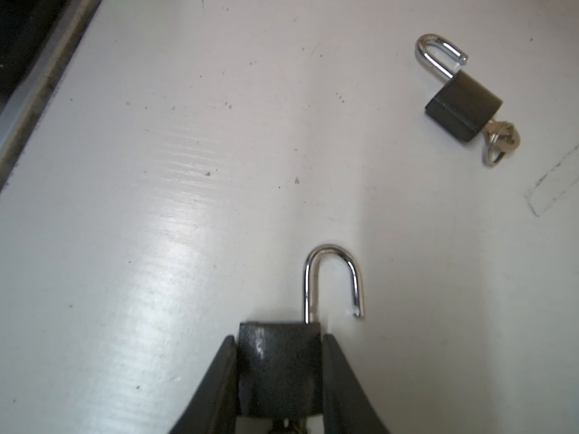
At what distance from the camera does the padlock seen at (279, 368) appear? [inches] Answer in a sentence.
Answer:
Looking through the camera, the padlock seen at (279, 368) is about 3 in away.
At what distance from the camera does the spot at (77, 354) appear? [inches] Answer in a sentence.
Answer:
Looking through the camera, the spot at (77, 354) is about 4 in away.
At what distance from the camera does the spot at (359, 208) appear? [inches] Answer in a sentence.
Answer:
Looking through the camera, the spot at (359, 208) is about 5 in away.
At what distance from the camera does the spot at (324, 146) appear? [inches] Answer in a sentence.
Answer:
Looking through the camera, the spot at (324, 146) is about 5 in away.
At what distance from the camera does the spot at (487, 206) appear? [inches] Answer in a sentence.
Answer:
Looking through the camera, the spot at (487, 206) is about 5 in away.
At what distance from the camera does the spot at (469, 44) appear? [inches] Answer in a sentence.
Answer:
Looking through the camera, the spot at (469, 44) is about 6 in away.
